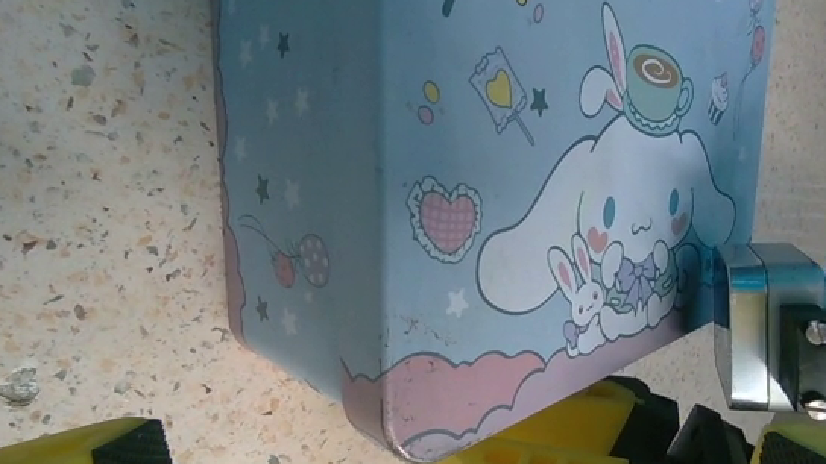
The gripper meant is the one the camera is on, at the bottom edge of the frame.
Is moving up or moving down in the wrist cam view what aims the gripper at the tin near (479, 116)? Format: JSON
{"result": "up"}
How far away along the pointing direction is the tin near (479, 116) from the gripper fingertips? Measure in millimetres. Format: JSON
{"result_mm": 45}
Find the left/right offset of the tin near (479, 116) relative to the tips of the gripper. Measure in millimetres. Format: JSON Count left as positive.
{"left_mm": -4}
